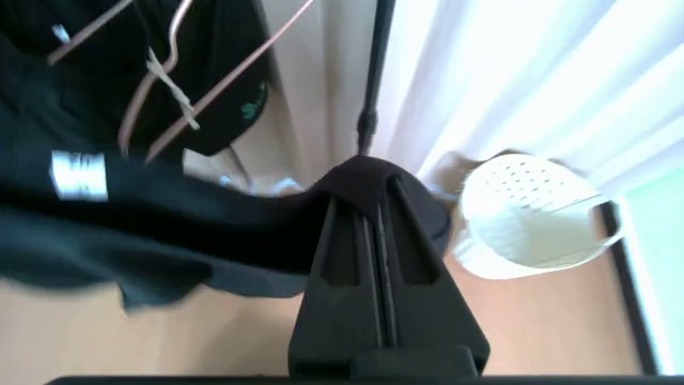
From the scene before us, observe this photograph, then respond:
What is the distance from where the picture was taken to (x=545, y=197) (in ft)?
3.922

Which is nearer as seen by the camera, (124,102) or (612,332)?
(124,102)

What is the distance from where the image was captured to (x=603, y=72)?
2.318 ft

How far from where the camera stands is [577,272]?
1.278m

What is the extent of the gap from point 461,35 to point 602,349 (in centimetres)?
119.3

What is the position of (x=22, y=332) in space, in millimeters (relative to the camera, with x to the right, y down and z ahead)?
(-1094, 490, 1184)

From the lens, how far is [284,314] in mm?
1224

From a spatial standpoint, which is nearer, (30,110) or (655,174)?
(30,110)

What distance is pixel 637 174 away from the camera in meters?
1.126

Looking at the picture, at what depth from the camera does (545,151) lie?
1040 mm

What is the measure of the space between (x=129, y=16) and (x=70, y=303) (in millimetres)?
1201

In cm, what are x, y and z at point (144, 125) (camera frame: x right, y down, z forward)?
(-30.1, -10.0, 53.3)

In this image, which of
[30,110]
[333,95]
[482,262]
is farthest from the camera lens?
[482,262]

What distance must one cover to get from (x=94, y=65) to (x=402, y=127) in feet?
2.459

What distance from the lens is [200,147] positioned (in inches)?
26.81

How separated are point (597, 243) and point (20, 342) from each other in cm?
190.4

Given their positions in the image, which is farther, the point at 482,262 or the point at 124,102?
the point at 482,262

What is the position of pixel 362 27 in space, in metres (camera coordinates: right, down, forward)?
(0.042, -0.288, 0.609)

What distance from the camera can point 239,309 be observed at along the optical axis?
1.229m

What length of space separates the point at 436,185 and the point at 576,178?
17.78 inches

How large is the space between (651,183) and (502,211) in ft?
1.535

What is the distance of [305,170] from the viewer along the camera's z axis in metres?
1.150

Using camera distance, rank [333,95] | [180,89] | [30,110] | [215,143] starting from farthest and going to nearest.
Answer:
1. [333,95]
2. [215,143]
3. [180,89]
4. [30,110]
